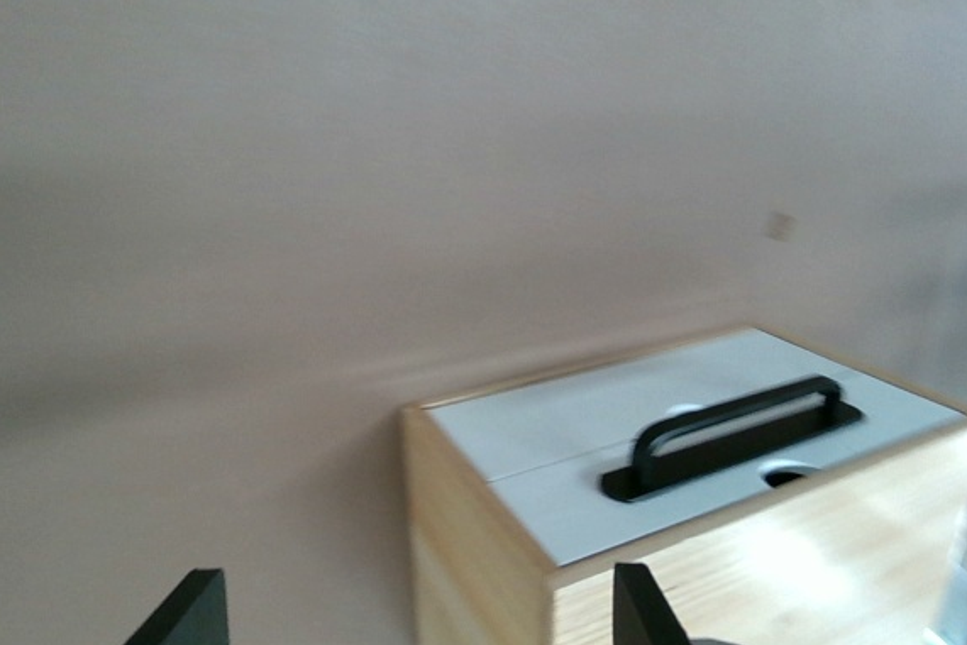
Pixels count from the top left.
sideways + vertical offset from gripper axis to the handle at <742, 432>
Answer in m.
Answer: right 0.184 m, then down 0.023 m
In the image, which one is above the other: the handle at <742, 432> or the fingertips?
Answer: the handle at <742, 432>
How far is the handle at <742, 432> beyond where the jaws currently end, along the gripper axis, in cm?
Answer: approximately 24.5 cm
